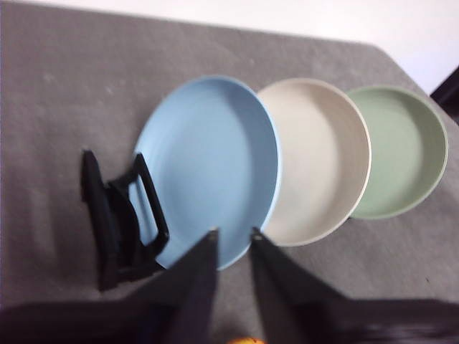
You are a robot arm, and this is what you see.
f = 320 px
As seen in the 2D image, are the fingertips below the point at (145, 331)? no
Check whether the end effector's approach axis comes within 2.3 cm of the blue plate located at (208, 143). no
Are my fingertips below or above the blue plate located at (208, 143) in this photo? below
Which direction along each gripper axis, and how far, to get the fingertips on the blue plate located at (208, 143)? left 2.9 cm, down 2.4 cm and forward 23.2 cm
